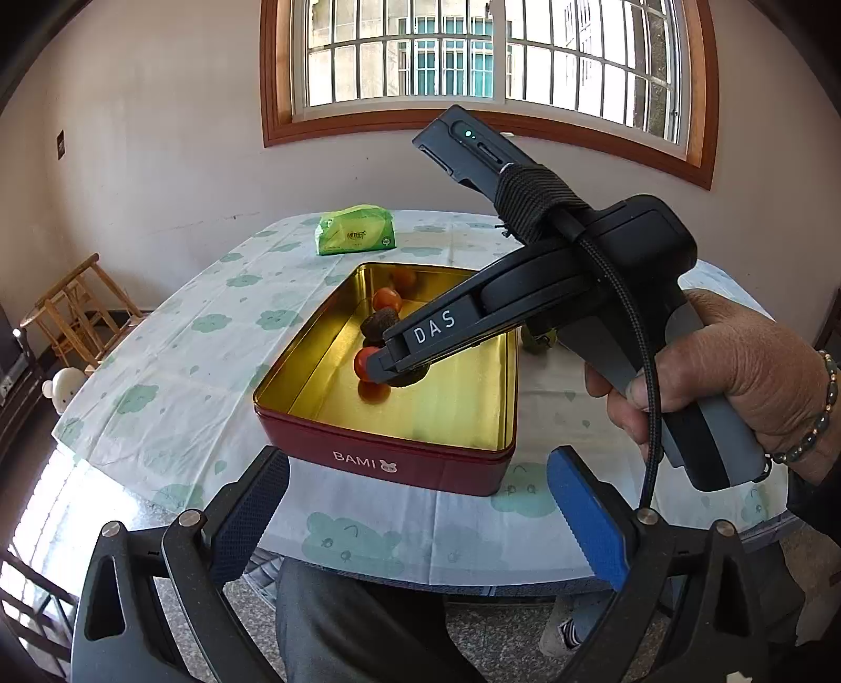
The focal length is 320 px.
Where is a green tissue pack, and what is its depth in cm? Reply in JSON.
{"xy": [366, 226], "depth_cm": 50.7}
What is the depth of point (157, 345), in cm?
33.0
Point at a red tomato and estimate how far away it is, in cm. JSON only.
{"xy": [383, 297], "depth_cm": 34.8}
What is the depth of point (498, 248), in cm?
55.2
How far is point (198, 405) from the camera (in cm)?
25.5
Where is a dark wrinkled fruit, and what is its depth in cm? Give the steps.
Pixel: (372, 328)
Endpoints: (366, 338), (392, 308)
Apparent size = sqrt((392 - 366)^2 + (338 - 308)^2) = 40 px
Actual size: about 3.9 cm
Depth = focal length * actual size / apparent size = 320 * 3.9 / 40 = 31.2 cm
